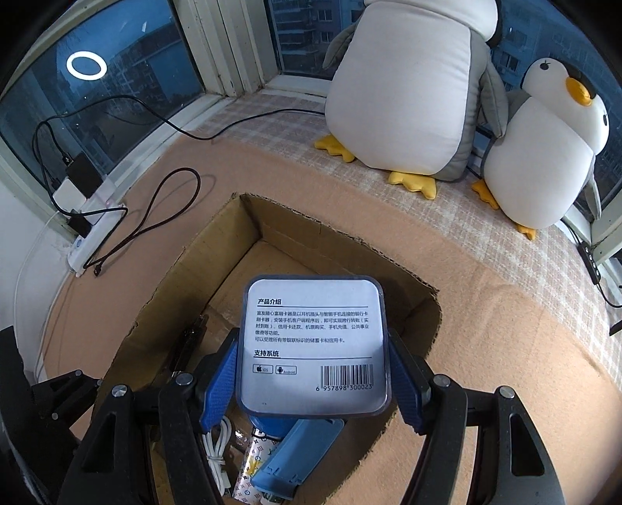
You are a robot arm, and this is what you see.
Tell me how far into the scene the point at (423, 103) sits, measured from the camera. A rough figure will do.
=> 0.16 metres or so.
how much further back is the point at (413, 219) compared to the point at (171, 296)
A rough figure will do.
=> I'd say 0.06 metres.
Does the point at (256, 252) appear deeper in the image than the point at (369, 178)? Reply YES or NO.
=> NO
